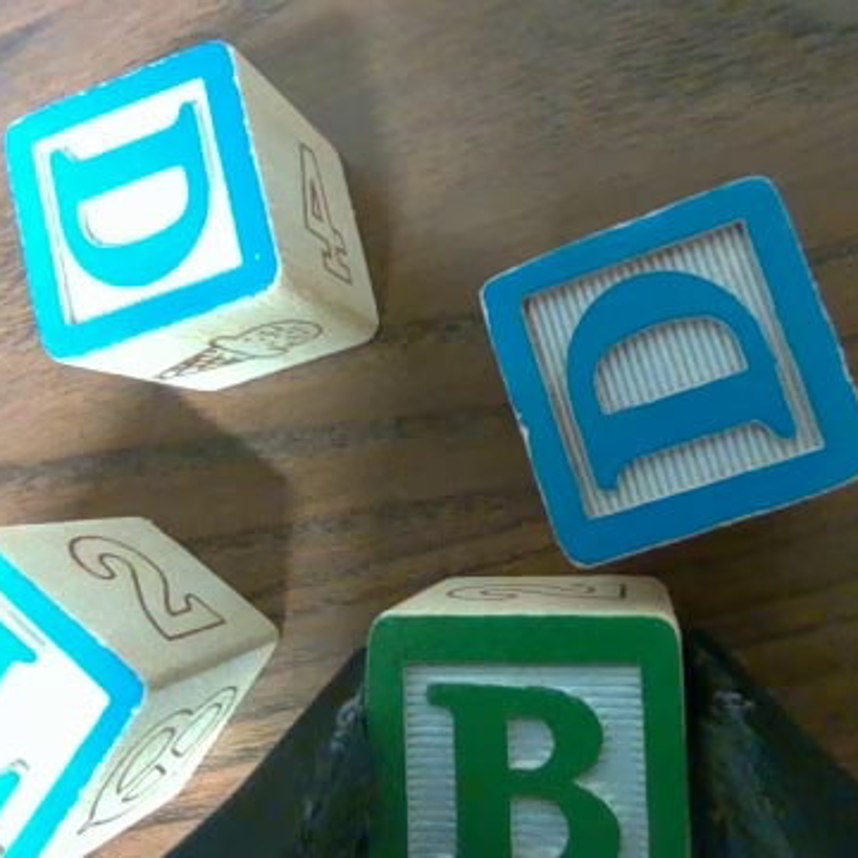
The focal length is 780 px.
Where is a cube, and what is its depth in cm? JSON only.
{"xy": [201, 289], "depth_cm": 8.3}
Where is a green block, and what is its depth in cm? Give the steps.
Location: (525, 666)
Edge pixels: (368, 717), (682, 717)
Size in the image = 682 - 368 = 314 px
True size ≈ 3.0 cm
Depth = focal length * true size / size in the image = 780 * 3.0 / 314 = 7.5 cm
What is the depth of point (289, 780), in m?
0.064
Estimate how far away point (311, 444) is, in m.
0.111
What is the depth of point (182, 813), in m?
0.110
